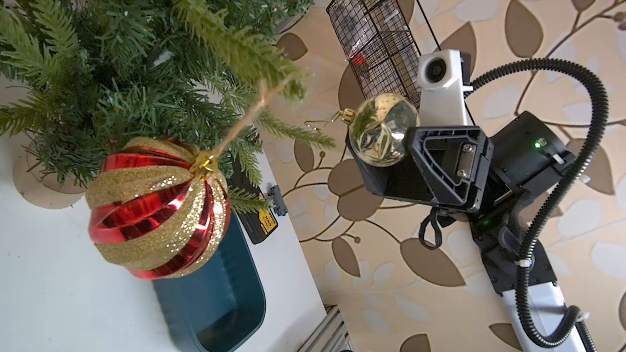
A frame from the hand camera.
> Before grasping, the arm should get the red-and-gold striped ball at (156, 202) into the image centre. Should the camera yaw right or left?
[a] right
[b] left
b
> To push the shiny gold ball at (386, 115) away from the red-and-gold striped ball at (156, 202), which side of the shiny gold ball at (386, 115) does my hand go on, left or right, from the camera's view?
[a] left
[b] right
a
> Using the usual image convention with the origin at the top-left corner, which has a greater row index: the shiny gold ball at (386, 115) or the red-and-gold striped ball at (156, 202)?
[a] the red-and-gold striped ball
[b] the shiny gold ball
a
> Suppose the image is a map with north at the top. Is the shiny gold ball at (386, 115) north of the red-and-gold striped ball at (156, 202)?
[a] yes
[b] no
a
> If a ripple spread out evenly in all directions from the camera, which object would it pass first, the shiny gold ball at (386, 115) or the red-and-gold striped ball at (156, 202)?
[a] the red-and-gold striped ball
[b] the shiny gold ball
a
